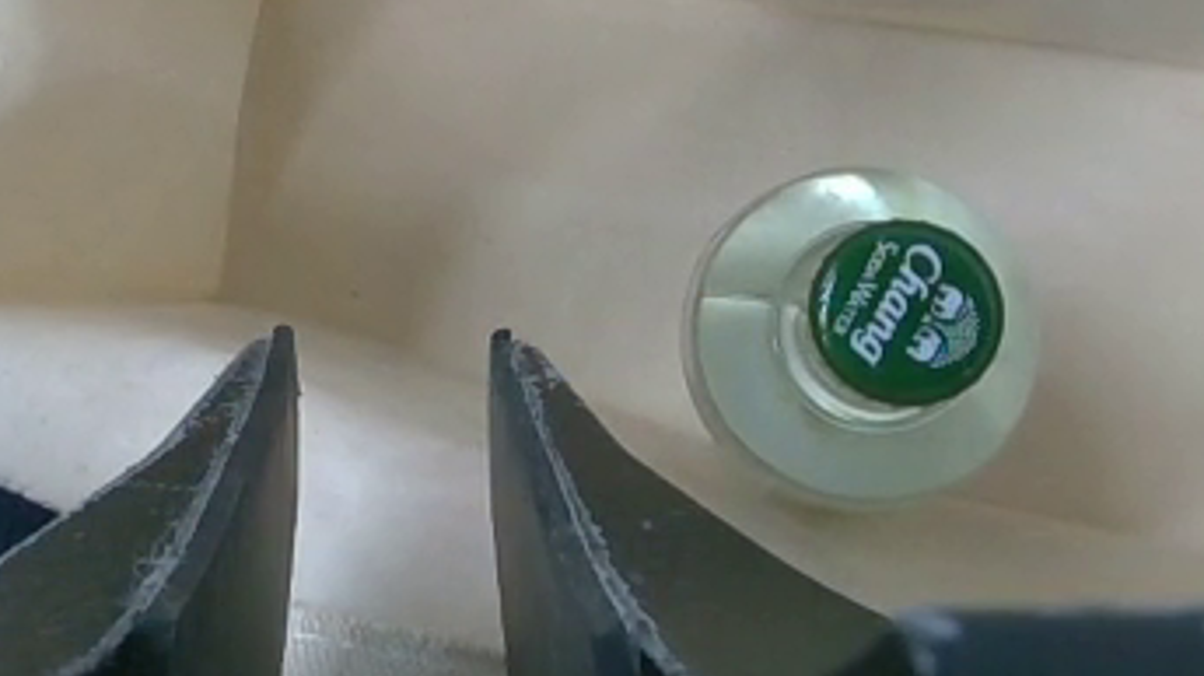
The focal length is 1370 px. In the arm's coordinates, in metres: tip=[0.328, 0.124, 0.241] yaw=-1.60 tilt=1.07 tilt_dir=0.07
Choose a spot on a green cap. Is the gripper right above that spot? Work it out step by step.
Green cap: pixel (901, 306)
Spot straight below the gripper: (553, 430)
Offset right in the picture ≈ 0.064 m
Offset up in the picture ≈ 0.013 m
Picture right, in the arm's axes = (cos(yaw), sin(yaw)) = (cos(-1.60), sin(-1.60)) = (-0.029, -1.000)
Picture up, in the arm's axes = (-sin(yaw), cos(yaw)) = (1.000, -0.029)
Move = offset right * picture right + offset up * picture up = 0.064 * (-0.029, -1.000) + 0.013 * (1.000, -0.029) = (0.011, -0.064) m
Goal = tip + move = (0.328, 0.124) + (0.011, -0.064) = (0.339, 0.060) m
Length of the move = sqrt(0.011^2 + (-0.064)^2) = 0.065 m
Lined up (within 0.02 m)? 0.065 >= 0.02, so no
